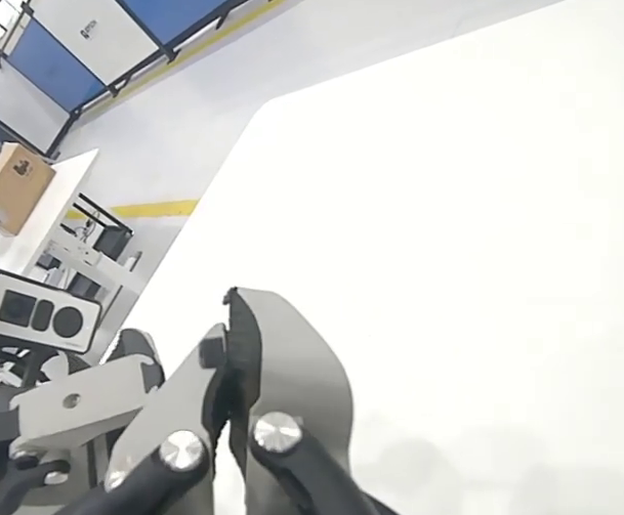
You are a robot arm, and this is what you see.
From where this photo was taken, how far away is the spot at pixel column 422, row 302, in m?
0.342 meters
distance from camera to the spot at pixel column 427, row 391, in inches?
11.8 inches
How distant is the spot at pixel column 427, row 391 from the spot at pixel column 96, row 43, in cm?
443.8 centimeters
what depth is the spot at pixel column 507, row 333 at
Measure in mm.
295 millimeters
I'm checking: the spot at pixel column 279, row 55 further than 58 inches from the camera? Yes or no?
yes
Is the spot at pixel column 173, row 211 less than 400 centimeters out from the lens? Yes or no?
yes
